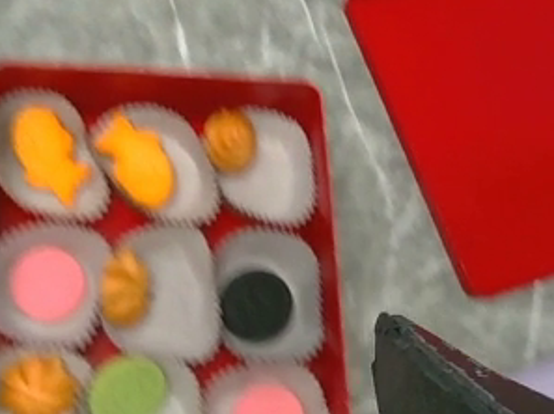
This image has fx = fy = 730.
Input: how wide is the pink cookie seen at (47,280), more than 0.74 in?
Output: yes
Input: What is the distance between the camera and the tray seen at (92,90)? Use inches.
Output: About 17.5 in.
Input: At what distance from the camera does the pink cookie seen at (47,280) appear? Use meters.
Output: 0.430 m, roughly.
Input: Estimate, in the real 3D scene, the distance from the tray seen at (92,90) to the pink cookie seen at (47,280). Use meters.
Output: Approximately 0.118 m.
